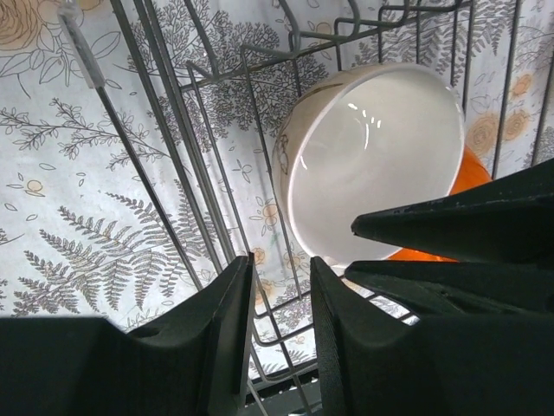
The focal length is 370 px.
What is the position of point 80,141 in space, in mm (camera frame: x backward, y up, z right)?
(-221, 39, -116)

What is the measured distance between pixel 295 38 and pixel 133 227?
0.165 m

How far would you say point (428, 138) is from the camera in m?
0.230

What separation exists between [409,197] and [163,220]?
17.0 cm

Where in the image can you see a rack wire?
[291,259]

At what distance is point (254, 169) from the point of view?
271 mm

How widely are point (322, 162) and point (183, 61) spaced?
0.373 ft

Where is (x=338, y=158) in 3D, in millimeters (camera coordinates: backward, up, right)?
(-269, 36, 45)

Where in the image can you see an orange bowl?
(471, 174)

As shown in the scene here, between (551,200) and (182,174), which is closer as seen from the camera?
(551,200)

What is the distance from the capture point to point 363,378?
52 mm

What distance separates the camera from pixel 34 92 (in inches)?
7.92

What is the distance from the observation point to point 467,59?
295 millimetres

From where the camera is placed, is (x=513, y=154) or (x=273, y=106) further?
(x=513, y=154)

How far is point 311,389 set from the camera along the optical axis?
0.424 meters

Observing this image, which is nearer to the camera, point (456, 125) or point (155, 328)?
point (155, 328)

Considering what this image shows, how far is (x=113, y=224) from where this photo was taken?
252 mm

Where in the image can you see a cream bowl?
(371, 156)

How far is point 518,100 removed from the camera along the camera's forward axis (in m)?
0.339

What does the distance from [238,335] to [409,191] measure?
0.590ft
